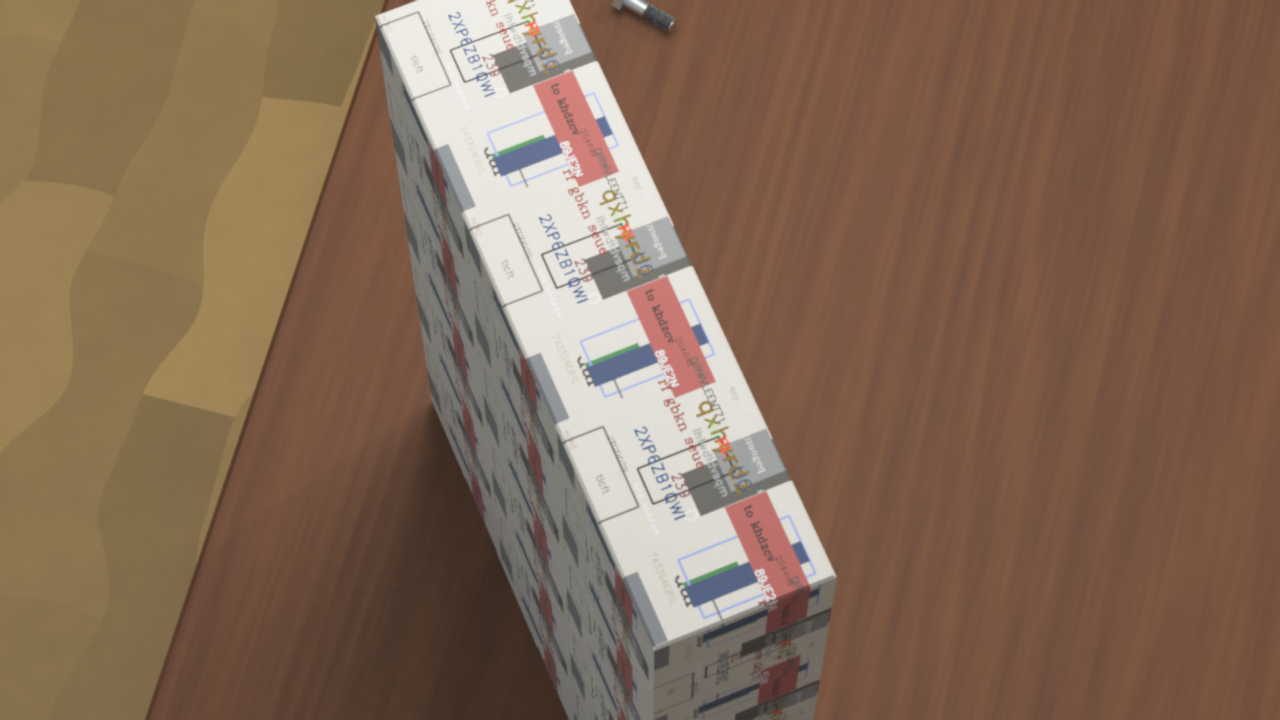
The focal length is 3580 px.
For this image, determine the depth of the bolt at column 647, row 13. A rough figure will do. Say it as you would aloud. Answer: one thousand three hundred five millimetres
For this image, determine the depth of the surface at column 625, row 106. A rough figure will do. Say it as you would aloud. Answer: one thousand two hundred ninety-eight millimetres
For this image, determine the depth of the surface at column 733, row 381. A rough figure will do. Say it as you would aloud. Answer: nine hundred forty-two millimetres
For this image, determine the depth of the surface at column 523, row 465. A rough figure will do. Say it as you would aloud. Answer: one thousand forty-eight millimetres
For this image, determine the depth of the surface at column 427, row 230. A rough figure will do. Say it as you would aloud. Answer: one thousand fifty-nine millimetres
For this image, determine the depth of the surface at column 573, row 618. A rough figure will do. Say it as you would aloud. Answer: one thousand seventy-four millimetres
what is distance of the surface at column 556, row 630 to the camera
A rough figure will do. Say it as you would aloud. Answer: one thousand one hundred thirty-seven millimetres
